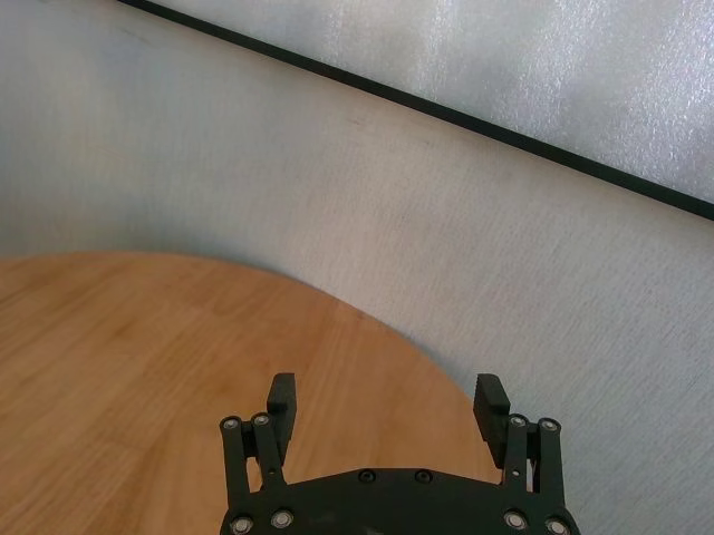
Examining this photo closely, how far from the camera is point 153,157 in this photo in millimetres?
593

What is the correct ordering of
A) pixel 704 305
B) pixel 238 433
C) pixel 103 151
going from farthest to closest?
1. pixel 103 151
2. pixel 704 305
3. pixel 238 433

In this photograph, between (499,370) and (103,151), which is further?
(103,151)

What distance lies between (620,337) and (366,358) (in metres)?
0.246

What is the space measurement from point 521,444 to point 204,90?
0.525m

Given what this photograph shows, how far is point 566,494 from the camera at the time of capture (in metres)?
0.495

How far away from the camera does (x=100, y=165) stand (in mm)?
641

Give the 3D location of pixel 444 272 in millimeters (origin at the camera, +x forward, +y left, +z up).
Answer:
(470, -93, -3)

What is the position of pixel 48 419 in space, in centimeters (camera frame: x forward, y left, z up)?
(30.1, 21.3, -10.3)

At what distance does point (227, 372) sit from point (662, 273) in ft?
1.284

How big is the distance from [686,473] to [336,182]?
46.3 centimetres

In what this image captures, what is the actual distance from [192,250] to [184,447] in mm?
359

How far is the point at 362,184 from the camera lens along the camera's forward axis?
0.477m

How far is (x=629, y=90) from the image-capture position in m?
0.332

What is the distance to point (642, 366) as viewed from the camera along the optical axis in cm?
41.6

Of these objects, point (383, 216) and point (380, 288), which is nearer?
point (383, 216)

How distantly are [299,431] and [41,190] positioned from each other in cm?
65.4

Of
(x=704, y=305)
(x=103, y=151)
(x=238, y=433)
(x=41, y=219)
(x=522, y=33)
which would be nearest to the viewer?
(x=238, y=433)

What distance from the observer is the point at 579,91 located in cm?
34.6

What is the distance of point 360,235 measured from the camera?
49.8 centimetres

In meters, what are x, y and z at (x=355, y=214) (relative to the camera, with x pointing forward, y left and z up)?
(0.493, 0.002, 0.062)

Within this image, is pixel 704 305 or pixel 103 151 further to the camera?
pixel 103 151

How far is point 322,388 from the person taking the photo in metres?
0.401
